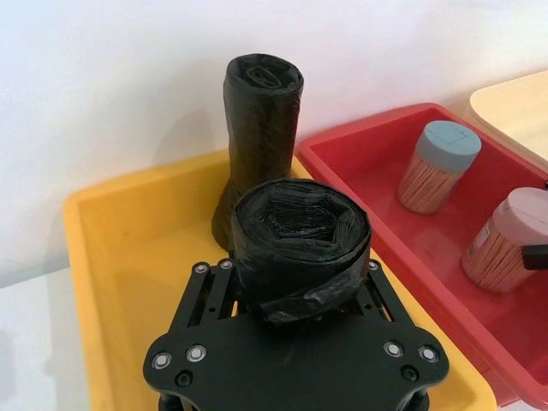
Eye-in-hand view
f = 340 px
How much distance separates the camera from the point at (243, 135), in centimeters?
21 cm
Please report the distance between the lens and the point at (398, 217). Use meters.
0.35 m
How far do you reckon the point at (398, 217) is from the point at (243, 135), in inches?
8 in
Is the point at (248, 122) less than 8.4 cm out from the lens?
nope
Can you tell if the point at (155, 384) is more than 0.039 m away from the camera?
yep
